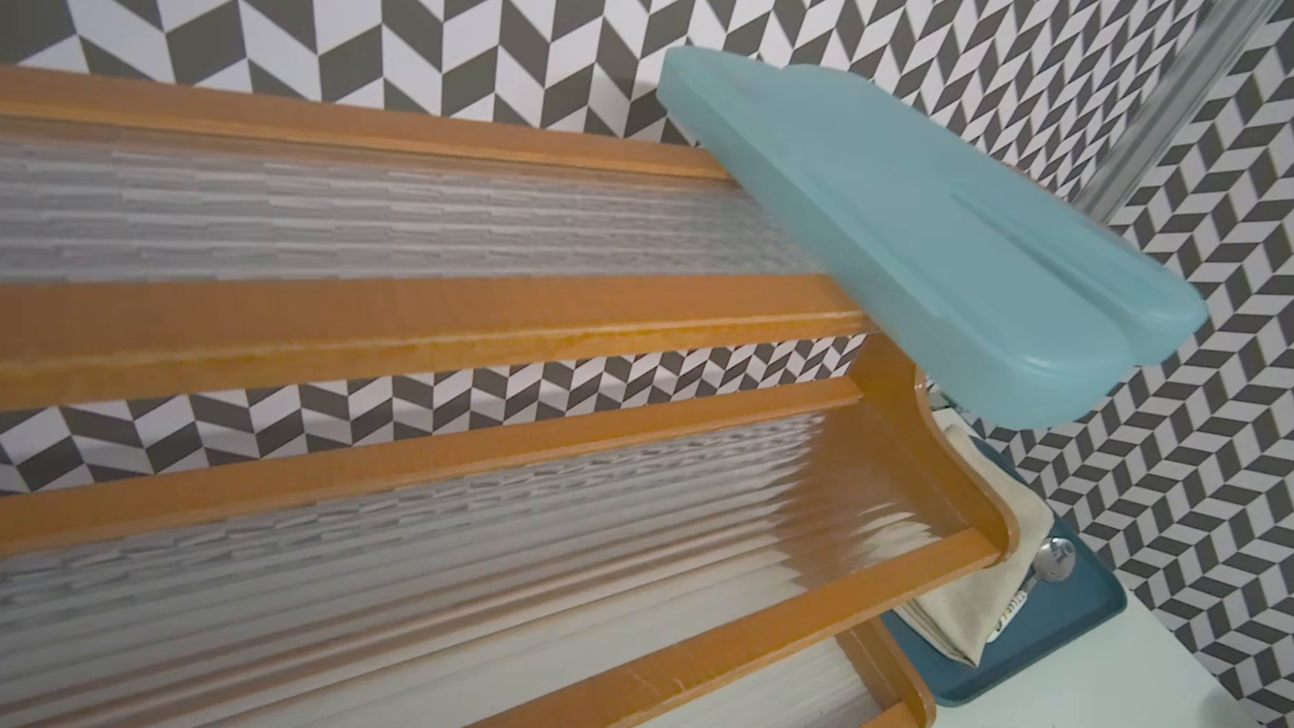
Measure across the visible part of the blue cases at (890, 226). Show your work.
True size ≈ 19.3 cm
Edge pixels: (660, 82), (1128, 376)
Size in pixels = sqrt((1128 - 660)^2 + (376 - 82)^2) = 553 px
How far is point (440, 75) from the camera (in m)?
0.271
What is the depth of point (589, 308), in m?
0.142
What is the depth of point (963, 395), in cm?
16.5
